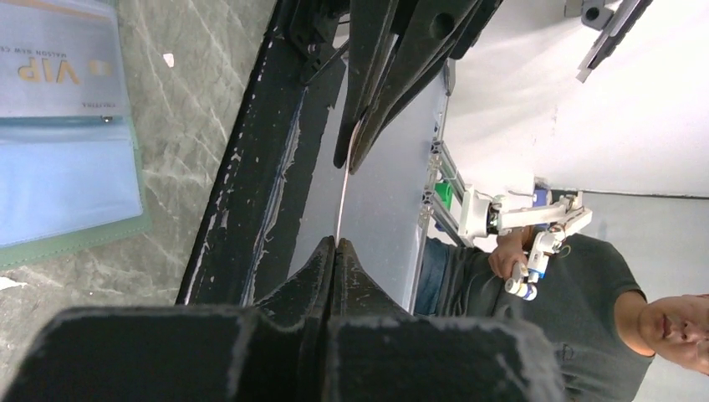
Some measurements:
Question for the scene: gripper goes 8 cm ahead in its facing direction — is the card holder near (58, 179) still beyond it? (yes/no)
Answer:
no
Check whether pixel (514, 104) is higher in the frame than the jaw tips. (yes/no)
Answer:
yes
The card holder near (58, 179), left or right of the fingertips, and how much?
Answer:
left by 16.5 cm
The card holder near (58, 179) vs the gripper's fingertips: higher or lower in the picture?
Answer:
higher
